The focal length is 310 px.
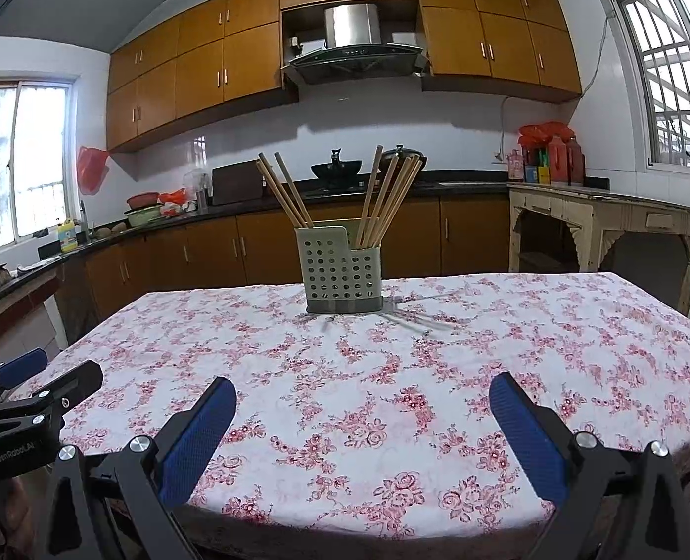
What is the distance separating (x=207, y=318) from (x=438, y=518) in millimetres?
502

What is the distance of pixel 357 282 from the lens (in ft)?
1.584

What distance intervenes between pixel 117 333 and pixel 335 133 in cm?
192.9

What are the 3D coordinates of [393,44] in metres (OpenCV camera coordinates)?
(0.255, -1.365, 1.357)

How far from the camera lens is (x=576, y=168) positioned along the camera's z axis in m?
1.517

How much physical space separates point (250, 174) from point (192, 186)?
20.25 inches

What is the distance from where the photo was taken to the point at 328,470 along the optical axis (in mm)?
212

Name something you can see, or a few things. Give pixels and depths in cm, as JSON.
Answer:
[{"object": "old cream side table", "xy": [607, 216], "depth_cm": 70.1}]

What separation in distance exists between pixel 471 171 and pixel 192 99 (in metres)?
2.038

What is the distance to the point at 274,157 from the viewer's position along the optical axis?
2087 mm

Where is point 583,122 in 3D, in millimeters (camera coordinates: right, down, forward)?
(1632, -1126, 1421)

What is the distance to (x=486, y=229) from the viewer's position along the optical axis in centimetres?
154.2

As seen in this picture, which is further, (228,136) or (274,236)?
(228,136)

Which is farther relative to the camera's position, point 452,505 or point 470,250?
point 470,250

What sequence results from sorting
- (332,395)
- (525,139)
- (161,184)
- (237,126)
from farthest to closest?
1. (161,184)
2. (237,126)
3. (525,139)
4. (332,395)

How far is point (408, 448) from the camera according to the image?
22.7 cm

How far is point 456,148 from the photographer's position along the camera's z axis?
6.311ft

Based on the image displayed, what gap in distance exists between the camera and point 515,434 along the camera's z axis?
8.1 centimetres
